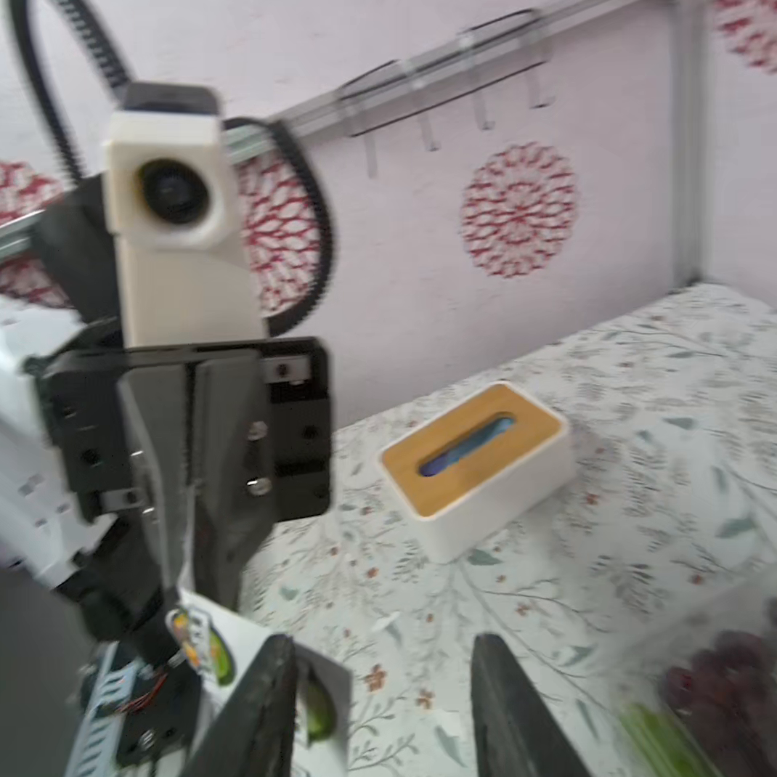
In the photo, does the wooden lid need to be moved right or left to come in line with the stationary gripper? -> Left.
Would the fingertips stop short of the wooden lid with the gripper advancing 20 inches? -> No.
